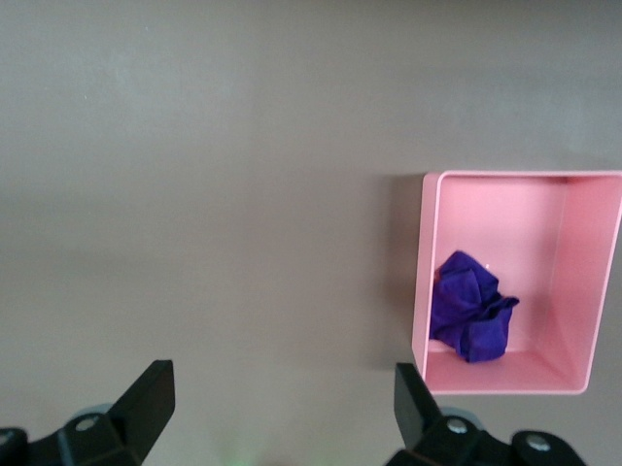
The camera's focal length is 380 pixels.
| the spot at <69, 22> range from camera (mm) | 524 |
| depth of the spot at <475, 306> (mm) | 595 |
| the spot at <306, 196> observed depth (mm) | 579 |
